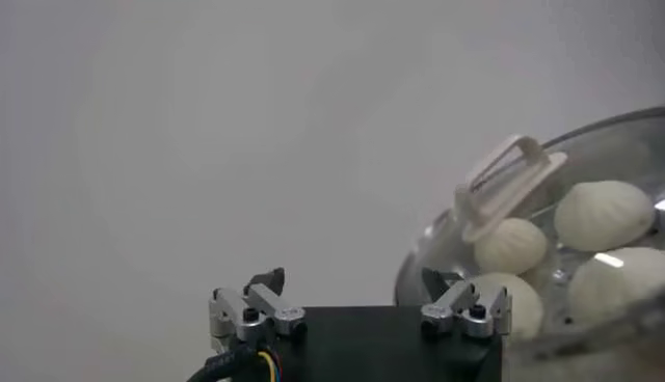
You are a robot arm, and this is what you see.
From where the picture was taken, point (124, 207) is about 538 mm away.
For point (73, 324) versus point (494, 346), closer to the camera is point (494, 346).
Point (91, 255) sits 531 mm from the camera.
